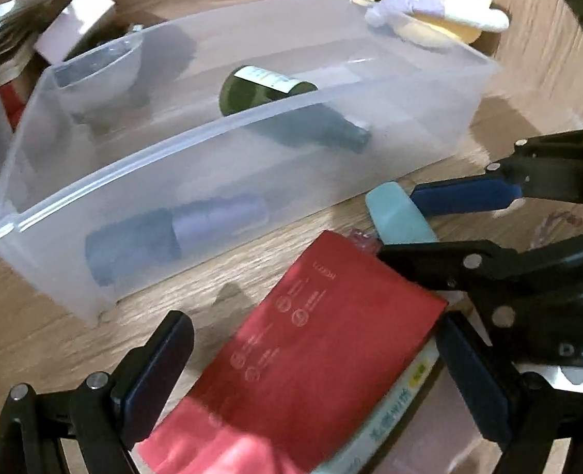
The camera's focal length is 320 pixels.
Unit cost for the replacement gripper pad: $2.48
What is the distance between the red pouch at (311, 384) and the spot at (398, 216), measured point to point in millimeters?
92 millimeters
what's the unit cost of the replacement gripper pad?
$2.48 each
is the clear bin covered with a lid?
No, the bin is open at the top.
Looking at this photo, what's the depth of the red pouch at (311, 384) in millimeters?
96 millimeters
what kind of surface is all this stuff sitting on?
It's on a wood-grain surface.
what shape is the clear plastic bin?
It's a rectangular, open-topped box.
